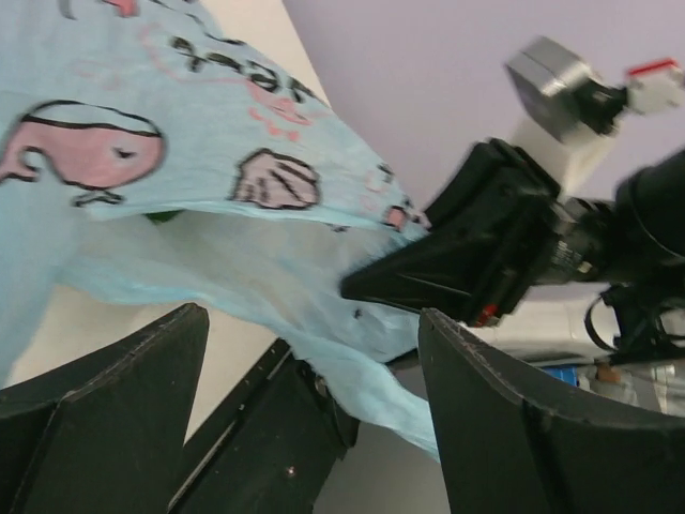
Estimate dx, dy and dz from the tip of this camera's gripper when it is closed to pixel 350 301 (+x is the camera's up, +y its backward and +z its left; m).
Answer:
(-0.009, -0.144, -0.015)

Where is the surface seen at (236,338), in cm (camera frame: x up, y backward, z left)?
(-8.2, -45.8, 10.7)

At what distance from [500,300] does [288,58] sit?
0.528 metres

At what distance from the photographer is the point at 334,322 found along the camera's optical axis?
0.979 feet

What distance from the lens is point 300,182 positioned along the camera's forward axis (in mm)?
227

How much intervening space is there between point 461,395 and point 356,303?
0.195 meters

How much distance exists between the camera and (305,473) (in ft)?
1.590

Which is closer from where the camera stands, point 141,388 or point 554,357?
point 141,388

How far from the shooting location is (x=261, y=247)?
11.48 inches

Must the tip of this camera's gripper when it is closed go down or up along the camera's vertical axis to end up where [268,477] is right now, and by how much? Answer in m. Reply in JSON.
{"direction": "down", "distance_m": 0.194}

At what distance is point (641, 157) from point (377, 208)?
61.2 cm

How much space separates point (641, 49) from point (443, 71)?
0.249 metres

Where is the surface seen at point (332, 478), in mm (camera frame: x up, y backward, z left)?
(-251, -520, 12)

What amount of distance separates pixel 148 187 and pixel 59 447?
162mm

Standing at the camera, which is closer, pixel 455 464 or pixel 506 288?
pixel 455 464

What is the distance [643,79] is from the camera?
0.699 feet

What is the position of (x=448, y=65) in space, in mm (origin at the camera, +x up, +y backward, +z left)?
(280, -686, -156)

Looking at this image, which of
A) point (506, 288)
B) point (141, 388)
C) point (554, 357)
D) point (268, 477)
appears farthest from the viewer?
point (554, 357)

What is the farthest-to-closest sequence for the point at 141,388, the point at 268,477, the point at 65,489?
the point at 268,477
the point at 141,388
the point at 65,489

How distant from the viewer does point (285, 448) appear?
47.1 cm

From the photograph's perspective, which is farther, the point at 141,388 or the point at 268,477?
the point at 268,477

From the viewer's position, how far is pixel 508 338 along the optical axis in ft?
1.691

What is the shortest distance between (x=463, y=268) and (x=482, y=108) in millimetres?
495

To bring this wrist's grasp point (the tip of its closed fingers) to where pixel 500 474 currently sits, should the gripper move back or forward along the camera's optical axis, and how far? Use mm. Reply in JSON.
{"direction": "back", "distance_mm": 72}

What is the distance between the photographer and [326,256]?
0.291 meters

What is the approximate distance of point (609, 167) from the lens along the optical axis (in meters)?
0.705

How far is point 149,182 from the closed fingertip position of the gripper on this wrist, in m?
0.112
